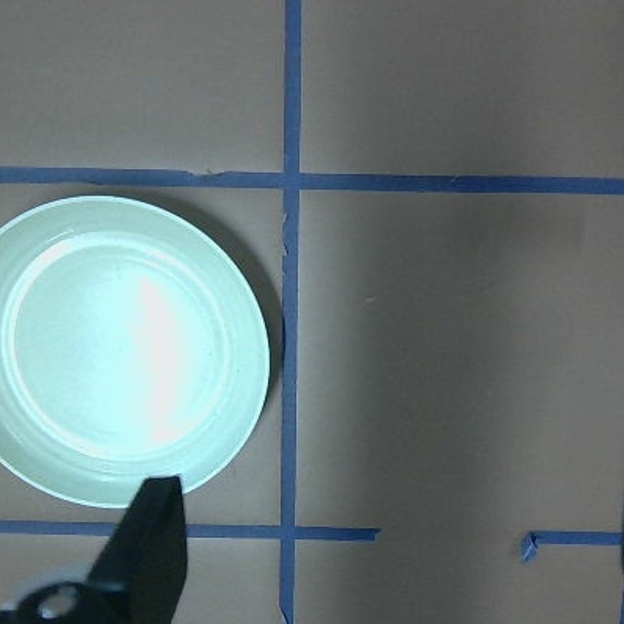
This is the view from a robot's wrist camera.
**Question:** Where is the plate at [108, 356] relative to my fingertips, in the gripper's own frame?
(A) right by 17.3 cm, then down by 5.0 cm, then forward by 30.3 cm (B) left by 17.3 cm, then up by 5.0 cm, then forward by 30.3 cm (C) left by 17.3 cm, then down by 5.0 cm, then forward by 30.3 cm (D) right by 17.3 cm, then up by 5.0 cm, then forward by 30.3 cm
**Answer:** C

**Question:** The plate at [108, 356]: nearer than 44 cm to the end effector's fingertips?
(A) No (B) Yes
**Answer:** B

